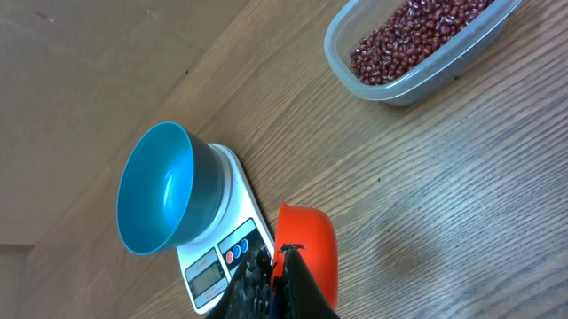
Range to the surface at (405, 278)? Answer: 10.2 in
Given the surface at (482, 137) and the surface at (335, 183), return the one closer to the camera. Answer: the surface at (482, 137)
For the surface at (523, 256) and the surface at (452, 159), whose distance to the camera is larger? Answer: the surface at (452, 159)
